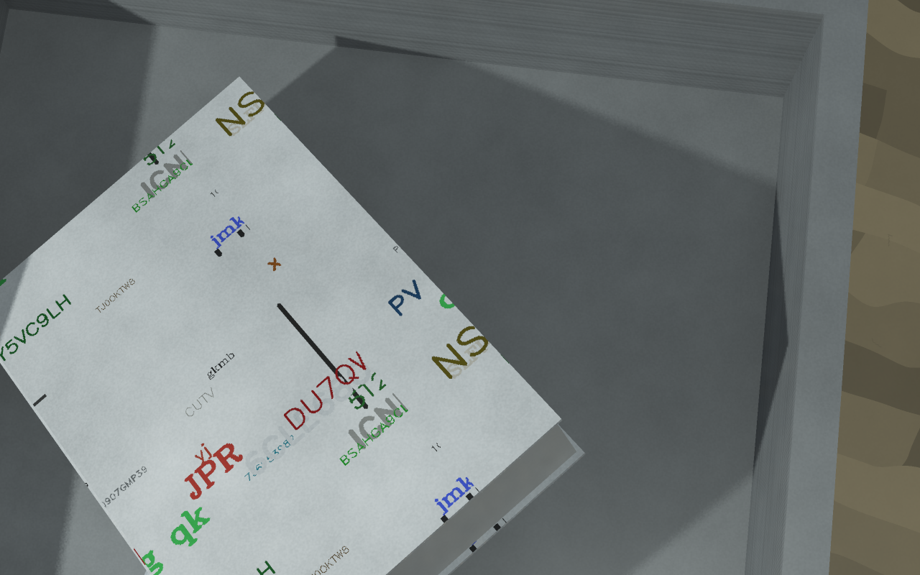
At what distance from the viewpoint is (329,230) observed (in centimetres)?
54.1

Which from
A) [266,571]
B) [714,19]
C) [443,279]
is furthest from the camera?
[443,279]

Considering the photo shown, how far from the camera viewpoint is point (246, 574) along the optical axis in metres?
0.50

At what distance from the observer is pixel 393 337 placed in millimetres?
518

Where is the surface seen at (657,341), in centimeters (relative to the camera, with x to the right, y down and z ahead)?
(6.6, 1.8, 59.5)

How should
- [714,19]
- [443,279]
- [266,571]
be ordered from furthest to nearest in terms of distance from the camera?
[443,279]
[714,19]
[266,571]

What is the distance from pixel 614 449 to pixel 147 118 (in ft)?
0.65

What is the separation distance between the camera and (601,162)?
0.61 meters

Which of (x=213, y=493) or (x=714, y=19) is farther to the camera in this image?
(x=714, y=19)

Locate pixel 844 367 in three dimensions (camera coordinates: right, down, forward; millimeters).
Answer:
(129, 27, 596)

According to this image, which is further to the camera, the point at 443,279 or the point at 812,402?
the point at 443,279

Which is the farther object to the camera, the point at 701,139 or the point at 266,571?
the point at 701,139

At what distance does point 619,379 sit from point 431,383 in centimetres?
10.5

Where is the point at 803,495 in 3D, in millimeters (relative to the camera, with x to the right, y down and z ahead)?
(99, 60, 510)

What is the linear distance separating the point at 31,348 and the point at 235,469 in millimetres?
88

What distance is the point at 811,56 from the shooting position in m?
0.56

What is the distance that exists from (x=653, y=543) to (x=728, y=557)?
2.5 centimetres

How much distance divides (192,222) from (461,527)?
136 mm

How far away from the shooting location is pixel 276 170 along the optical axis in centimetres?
55.8

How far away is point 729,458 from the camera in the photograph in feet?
1.92

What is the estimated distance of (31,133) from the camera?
61.4cm

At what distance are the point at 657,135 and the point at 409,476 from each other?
17.8 cm

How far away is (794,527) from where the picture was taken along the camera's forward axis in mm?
507
